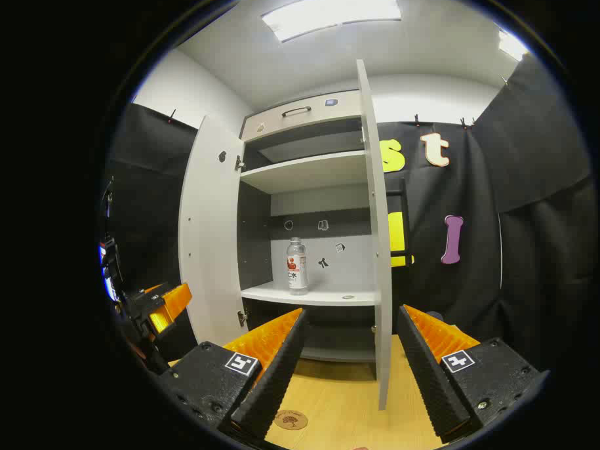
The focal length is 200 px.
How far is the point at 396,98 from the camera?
40.19 inches

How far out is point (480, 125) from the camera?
672mm

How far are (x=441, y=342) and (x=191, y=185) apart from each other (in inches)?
24.23

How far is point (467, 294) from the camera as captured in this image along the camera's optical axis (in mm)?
754

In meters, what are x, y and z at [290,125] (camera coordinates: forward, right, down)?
(0.620, -0.059, -0.402)

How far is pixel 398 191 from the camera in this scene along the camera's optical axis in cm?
93.1

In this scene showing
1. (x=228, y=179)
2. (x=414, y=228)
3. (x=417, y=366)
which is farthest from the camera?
(x=414, y=228)

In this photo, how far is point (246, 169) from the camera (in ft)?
2.44

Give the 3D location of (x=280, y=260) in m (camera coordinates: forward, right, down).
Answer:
(0.865, -0.090, 0.172)

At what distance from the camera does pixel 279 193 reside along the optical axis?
0.91 meters

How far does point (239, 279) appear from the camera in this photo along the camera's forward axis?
0.65m

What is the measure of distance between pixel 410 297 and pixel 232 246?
36.41 inches

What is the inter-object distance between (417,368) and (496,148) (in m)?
1.32

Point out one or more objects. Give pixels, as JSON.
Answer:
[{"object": "wooden table", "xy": [347, 410]}]

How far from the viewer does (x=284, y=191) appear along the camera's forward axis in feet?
2.93

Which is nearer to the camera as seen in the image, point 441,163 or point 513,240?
point 513,240

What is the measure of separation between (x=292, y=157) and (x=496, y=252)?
1272 mm

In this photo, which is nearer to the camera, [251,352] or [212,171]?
[251,352]
